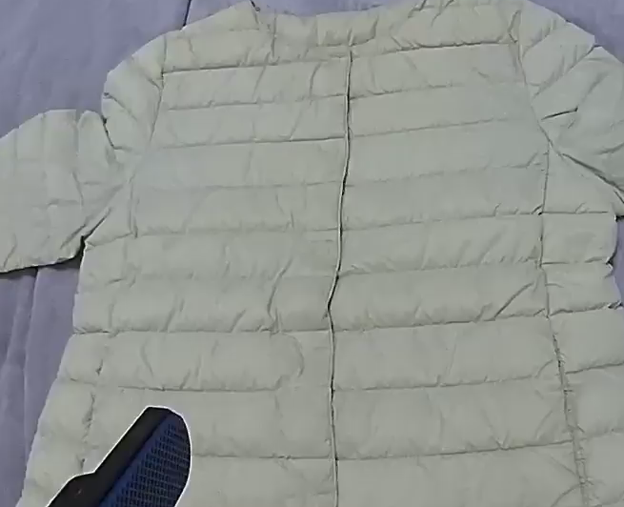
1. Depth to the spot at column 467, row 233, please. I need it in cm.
41 cm or so.
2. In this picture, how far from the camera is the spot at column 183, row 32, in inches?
Maybe 22 in.
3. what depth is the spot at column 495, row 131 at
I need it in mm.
453 mm or so.
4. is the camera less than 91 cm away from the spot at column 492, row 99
Yes
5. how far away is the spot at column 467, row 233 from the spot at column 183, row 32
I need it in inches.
They're about 14 in apart.
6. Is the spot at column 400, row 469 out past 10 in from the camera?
Yes
